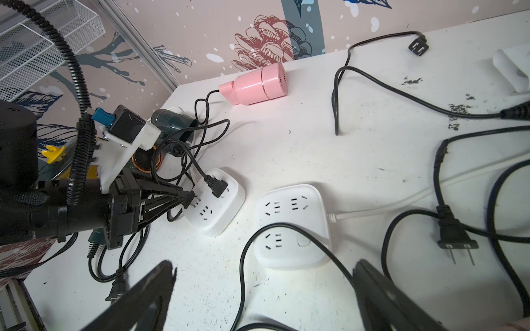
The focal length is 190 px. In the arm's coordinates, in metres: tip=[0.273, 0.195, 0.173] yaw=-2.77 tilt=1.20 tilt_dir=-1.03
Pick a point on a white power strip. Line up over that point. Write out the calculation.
White power strip: at (210, 213)
Spot straight below the gripper: (321, 303)
Error right in the image ≈ -0.150 m
Error up in the image ≈ 0.114 m
Image right, in the arm's axes = (cos(yaw), sin(yaw)) = (cos(-2.77), sin(-2.77)) = (-0.932, -0.363)
Image up, in the arm's axes = (-sin(yaw), cos(yaw)) = (0.363, -0.932)
Move = error right * image right + error up * image up = -0.150 * (-0.932, -0.363) + 0.114 * (0.363, -0.932) = (0.181, -0.052) m
New position = tip + move = (0.273, 0.195) + (0.181, -0.052) = (0.454, 0.143) m
Length of the move = sqrt(0.181^2 + (-0.052)^2) = 0.188 m
Lined up before the move (within 0.02 m)? 0.188 >= 0.02, so no
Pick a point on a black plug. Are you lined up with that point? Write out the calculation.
Black plug: at (455, 239)
Spot straight below the gripper: (321, 303)
Error right in the image ≈ 0.138 m
Error up in the image ≈ 0.043 m
Image right, in the arm's axes = (cos(yaw), sin(yaw)) = (cos(-2.77), sin(-2.77)) = (-0.932, -0.363)
Image up, in the arm's axes = (-sin(yaw), cos(yaw)) = (0.363, -0.932)
Move = error right * image right + error up * image up = 0.138 * (-0.932, -0.363) + 0.043 * (0.363, -0.932) = (-0.113, -0.090) m
New position = tip + move = (0.273, 0.195) + (-0.113, -0.090) = (0.160, 0.105) m
Length of the move = sqrt((-0.113)^2 + (-0.090)^2) = 0.144 m
Lined up (within 0.02 m)? 0.144 >= 0.02, so no
